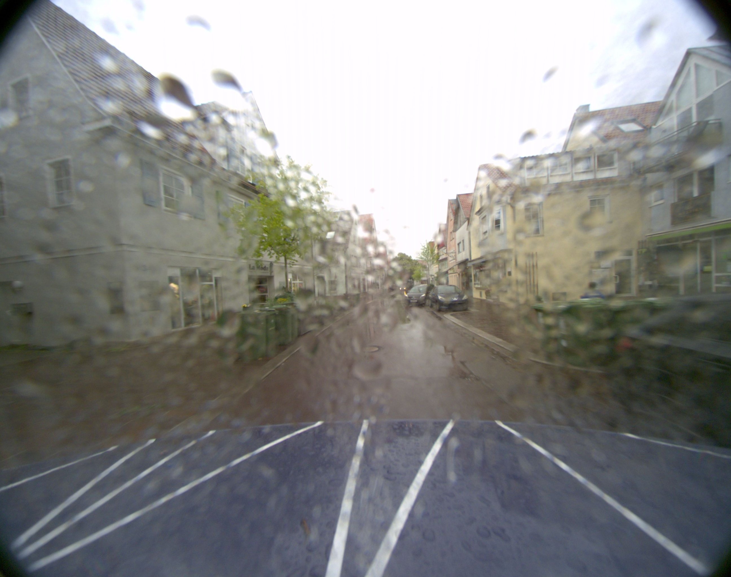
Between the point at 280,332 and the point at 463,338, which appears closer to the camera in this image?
the point at 280,332

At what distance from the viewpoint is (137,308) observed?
7.45 meters

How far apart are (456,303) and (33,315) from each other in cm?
1651

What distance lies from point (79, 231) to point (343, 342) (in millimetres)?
8140

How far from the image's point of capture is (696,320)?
6.77ft

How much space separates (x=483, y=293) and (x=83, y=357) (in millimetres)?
22174

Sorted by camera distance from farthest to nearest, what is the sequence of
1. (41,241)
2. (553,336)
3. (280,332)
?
1. (41,241)
2. (280,332)
3. (553,336)

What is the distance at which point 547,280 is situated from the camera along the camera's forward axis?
14422mm

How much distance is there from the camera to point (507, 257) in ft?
51.0

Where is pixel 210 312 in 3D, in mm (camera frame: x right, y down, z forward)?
(-6384, 868, 10479)

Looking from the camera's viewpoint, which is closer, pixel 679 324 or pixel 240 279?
pixel 679 324

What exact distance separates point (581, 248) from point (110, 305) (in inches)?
801

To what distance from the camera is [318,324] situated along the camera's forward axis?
10.4 meters

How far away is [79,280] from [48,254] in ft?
4.56

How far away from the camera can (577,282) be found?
1417 centimetres

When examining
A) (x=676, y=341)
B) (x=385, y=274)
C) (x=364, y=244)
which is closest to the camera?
(x=676, y=341)

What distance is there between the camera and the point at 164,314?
819 centimetres

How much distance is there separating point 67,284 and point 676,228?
2358 cm

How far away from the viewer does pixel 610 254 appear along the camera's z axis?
13744 millimetres

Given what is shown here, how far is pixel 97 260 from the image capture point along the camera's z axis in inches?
287

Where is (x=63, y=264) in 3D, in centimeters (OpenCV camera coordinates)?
(-904, -81, 764)

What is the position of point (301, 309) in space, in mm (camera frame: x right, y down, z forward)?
(-2203, 612, 8592)

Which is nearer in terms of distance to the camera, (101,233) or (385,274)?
(101,233)
